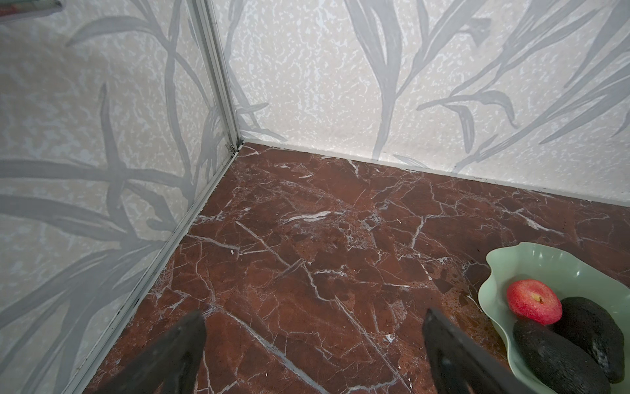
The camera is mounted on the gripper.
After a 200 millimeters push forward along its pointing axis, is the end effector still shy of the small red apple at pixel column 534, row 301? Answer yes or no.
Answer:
no
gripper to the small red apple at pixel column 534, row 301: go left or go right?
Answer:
right
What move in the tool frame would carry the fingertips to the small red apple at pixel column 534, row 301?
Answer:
right: 309 millimeters, down: 172 millimeters, forward: 147 millimeters
